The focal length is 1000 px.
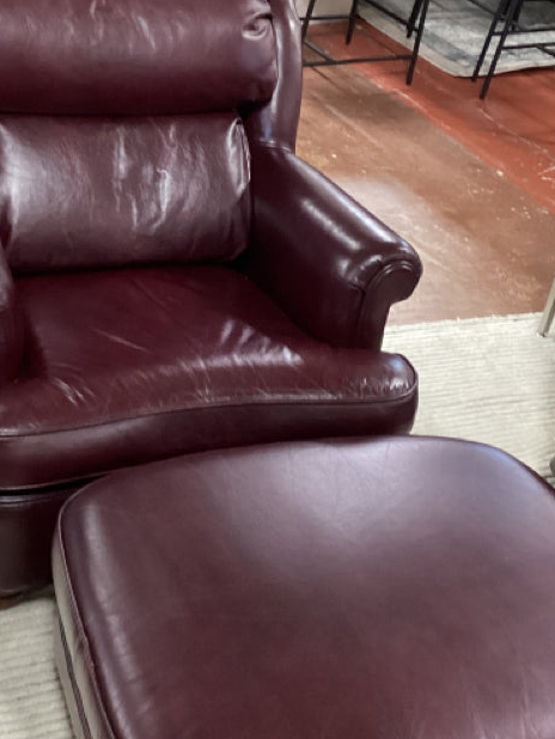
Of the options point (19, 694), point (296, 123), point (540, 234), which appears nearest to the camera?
point (19, 694)

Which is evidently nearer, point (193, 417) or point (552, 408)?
point (193, 417)

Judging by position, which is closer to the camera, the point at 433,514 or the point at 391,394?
the point at 433,514

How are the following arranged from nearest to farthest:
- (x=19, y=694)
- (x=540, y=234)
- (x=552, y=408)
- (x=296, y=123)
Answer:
1. (x=19, y=694)
2. (x=296, y=123)
3. (x=552, y=408)
4. (x=540, y=234)

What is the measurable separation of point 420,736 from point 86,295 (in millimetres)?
954

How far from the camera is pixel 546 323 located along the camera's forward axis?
8.65 feet

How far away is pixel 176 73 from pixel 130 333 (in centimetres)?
52

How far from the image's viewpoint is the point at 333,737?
3.52ft

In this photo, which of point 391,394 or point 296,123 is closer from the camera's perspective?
point 391,394

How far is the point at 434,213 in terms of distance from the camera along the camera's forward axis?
3.12 metres

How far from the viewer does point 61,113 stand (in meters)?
1.80

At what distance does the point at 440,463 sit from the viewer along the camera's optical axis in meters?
1.48

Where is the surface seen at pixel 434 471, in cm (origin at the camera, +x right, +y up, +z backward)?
(23, -15, -146)

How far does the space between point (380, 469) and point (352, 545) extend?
17 centimetres

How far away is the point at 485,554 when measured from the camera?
4.37 feet

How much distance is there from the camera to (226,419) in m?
1.57

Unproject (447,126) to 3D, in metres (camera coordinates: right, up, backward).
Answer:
(0.63, 0.90, -3.75)

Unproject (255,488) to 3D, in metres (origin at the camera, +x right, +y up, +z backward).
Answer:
(-0.03, -0.16, -1.37)

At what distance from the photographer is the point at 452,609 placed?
124 cm

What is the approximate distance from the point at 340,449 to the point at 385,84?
2.85 metres

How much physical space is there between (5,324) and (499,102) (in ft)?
10.0

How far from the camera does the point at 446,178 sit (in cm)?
335

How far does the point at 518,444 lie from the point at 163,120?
1044mm
